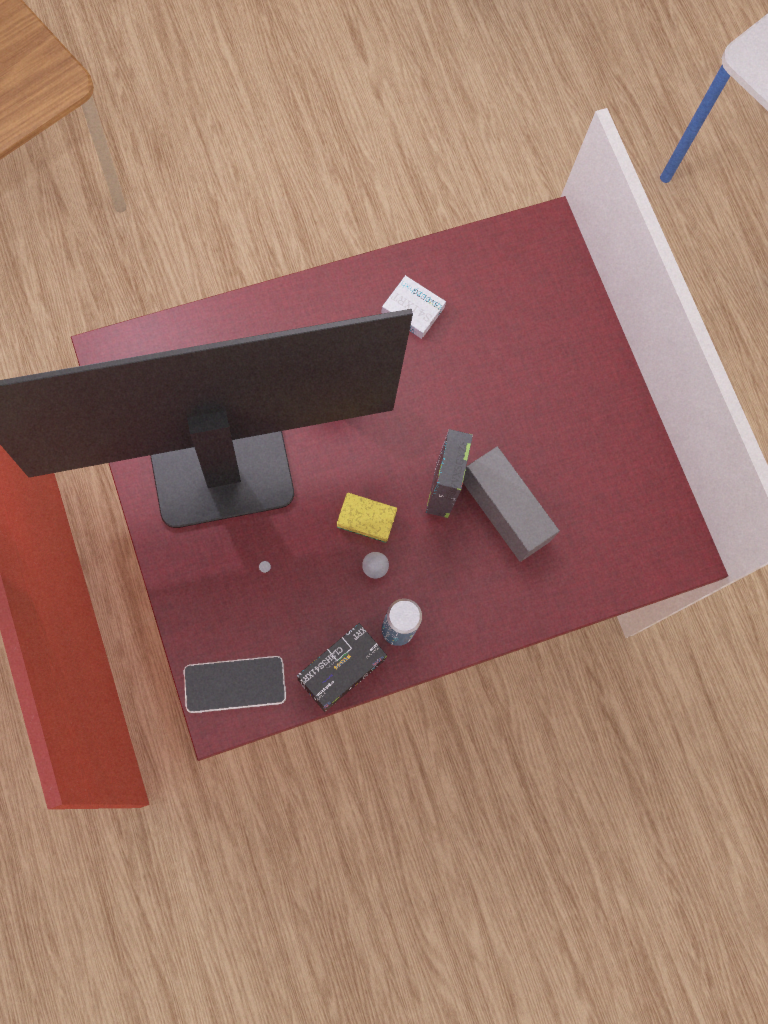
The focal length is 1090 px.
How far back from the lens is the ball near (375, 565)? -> Its depth is about 173 centimeters.
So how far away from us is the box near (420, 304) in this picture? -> Looks like 188 centimeters.
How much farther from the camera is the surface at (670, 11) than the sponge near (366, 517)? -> 109 centimeters behind.
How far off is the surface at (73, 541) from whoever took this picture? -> Close to 238 centimeters.
